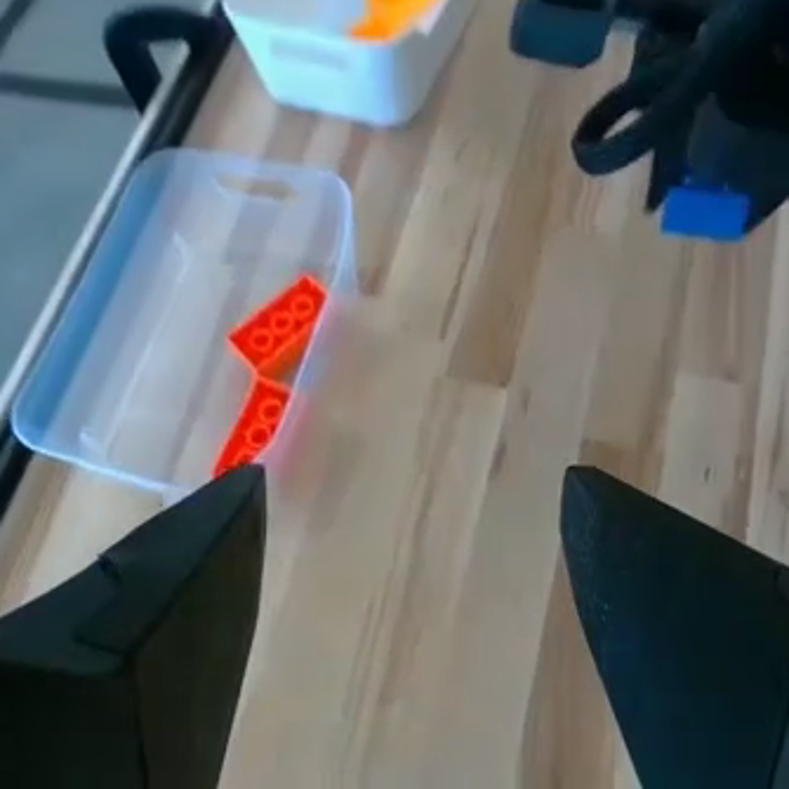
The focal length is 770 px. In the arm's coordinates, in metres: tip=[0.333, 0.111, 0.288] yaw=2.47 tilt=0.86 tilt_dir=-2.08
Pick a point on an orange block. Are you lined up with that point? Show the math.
Orange block: at (264, 403)
Spot straight below the gripper: (495, 697)
Gap right in the image ~ -0.114 m
Gap up in the image ~ 0.152 m
Image right, in the arm's axes = (cos(yaw), sin(yaw)) = (cos(2.47), sin(2.47)) = (-0.783, 0.622)
Image up, in the arm's axes = (-sin(yaw), cos(yaw)) = (-0.622, -0.783)
Move = gap right * image right + gap up * image up = -0.114 * (-0.783, 0.622) + 0.152 * (-0.622, -0.783) = (-0.005, -0.190) m
New position = tip + move = (0.333, 0.111) + (-0.005, -0.190) = (0.328, -0.079) m
Distance to move = sqrt((-0.005)**2 + (-0.190)**2) = 0.190 m
Lined up (within 0.02 m)? 0.190 >= 0.02, so no
